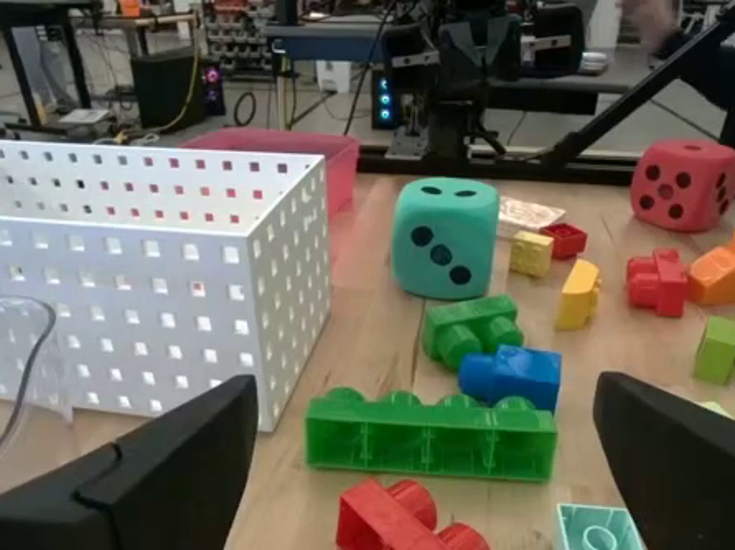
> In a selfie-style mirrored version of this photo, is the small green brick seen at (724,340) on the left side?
Yes.
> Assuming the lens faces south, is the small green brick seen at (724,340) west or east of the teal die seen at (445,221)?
West.
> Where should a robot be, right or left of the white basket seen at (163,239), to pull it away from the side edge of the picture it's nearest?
Right.
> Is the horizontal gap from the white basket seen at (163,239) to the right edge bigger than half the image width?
Yes.
